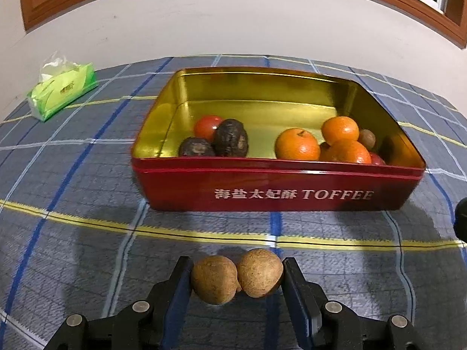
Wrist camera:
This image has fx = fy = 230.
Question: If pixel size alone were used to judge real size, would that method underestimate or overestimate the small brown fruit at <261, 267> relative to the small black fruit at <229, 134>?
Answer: Overestimate.

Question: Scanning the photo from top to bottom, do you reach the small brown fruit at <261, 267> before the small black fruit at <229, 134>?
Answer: No.

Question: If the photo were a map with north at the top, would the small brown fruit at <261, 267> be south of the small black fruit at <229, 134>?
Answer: Yes.

